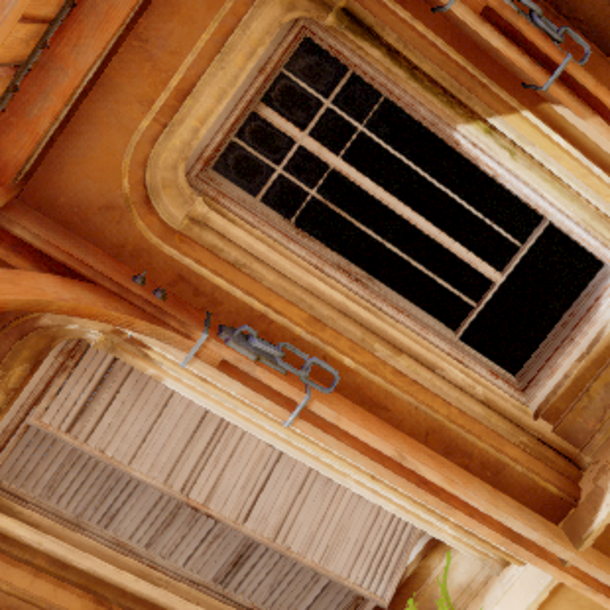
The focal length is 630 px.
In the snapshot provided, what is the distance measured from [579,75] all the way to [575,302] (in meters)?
1.78

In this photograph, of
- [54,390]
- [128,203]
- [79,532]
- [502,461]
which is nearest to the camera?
[128,203]

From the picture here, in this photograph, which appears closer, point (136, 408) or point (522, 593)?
point (136, 408)

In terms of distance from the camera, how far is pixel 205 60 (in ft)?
9.86

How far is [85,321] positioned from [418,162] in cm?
210

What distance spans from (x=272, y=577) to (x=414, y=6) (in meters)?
3.76

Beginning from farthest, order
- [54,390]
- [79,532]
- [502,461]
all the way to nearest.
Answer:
1. [79,532]
2. [502,461]
3. [54,390]

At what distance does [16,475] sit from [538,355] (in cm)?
337

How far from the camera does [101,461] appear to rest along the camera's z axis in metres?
3.90

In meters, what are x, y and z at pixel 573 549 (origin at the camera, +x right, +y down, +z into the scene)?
(1.66, 1.45, 4.15)

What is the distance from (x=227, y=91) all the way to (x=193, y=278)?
1.02 meters

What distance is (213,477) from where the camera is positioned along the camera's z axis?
414 cm

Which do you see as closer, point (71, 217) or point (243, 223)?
point (71, 217)

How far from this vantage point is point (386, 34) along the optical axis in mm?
3105

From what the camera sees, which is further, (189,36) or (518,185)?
(518,185)

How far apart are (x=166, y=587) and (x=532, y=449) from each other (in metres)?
2.53

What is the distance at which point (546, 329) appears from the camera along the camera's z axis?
430 centimetres

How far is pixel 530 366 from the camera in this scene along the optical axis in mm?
4342

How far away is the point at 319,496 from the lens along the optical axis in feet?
14.3

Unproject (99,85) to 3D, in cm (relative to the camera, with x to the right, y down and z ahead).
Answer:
(-101, -109, 302)

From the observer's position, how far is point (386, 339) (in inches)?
152

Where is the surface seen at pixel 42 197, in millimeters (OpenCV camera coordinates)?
(-1325, -567, 3232)

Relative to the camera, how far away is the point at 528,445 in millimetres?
4217
